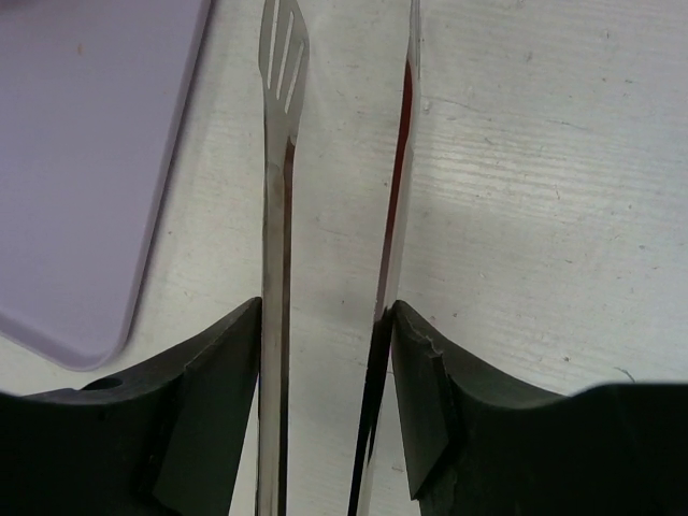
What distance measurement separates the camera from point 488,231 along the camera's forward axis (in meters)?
0.195

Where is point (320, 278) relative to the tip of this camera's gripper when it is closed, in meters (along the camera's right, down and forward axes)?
(-0.006, -0.009, 0.068)

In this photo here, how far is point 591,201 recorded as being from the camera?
0.182m

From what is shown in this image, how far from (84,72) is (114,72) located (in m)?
0.020

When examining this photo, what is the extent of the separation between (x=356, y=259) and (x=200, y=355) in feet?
0.413

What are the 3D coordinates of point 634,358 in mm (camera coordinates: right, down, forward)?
(129, 42, 186)

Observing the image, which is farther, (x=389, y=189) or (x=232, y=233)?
(x=232, y=233)

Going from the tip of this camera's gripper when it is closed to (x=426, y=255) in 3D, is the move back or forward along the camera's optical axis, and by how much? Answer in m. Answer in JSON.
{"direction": "forward", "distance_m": 0.053}

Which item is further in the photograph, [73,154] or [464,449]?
[73,154]

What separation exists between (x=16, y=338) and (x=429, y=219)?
10.50 inches

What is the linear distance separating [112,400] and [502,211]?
174 mm

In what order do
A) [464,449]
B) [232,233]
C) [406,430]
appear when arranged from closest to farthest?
[464,449]
[406,430]
[232,233]

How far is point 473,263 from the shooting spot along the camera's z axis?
0.650 feet

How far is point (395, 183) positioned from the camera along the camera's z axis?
202 mm

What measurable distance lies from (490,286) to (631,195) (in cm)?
7.0

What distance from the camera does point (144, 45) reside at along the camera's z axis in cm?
22.1

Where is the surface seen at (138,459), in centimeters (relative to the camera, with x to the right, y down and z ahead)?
(-3.0, 2.8, 6.1)

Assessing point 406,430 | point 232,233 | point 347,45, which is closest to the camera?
point 406,430

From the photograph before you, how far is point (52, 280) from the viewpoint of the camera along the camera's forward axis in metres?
0.257

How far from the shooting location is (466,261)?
0.199 meters

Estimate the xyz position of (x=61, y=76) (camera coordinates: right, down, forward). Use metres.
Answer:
(-0.160, -0.106, 0.236)

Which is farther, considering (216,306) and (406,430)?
(216,306)

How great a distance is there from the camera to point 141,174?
0.762ft

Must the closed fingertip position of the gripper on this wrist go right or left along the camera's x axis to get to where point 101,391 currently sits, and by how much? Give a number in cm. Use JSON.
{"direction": "left", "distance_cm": 3.4}

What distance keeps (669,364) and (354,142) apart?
174 mm

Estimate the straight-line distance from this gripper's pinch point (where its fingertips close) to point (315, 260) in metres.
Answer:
0.070

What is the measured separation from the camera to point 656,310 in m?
0.181
